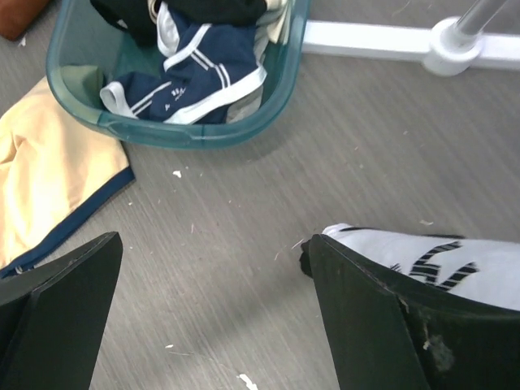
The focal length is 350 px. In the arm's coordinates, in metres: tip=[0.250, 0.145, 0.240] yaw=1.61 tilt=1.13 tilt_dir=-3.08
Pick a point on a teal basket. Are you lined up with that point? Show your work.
Teal basket: at (86, 44)
Going straight down, the gripper lands at: (228, 272)
Gap right in the image ≈ -0.155 m
Gap up in the image ≈ 0.249 m
Image right, in the arm's axes = (cos(yaw), sin(yaw)) = (cos(1.61), sin(1.61)) = (-0.039, 0.999)
Image up, in the arm's axes = (-sin(yaw), cos(yaw)) = (-0.999, -0.039)
Move = gap right × image right + gap up × image up = -0.155 × (-0.039, 0.999) + 0.249 × (-0.999, -0.039) = (-0.243, -0.165) m
Target = tip + move = (0.250, 0.145) + (-0.243, -0.165) = (0.007, -0.020) m
Length of the move = √((-0.243)² + (-0.165)²) = 0.294 m
Lined up (within 0.02 m)? 0.294 ≥ 0.02, so no
